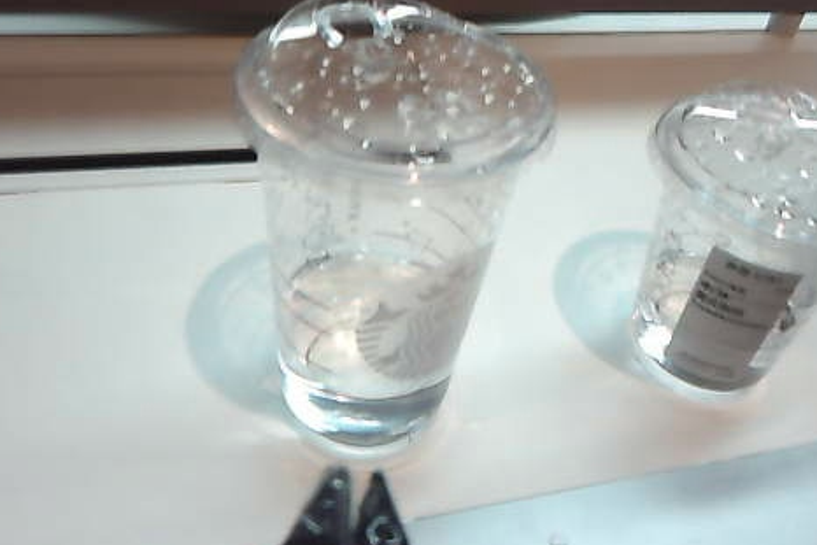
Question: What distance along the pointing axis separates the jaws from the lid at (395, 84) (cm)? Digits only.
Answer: 15.1

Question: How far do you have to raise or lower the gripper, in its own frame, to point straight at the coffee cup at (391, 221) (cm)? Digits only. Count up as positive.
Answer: -3.7

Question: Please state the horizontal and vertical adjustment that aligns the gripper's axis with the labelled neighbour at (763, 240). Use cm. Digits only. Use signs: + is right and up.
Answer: (12.1, -7.3)

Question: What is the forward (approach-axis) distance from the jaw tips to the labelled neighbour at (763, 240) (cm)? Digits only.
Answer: 16.9

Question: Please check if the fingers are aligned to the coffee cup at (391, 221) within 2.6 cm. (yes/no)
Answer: No

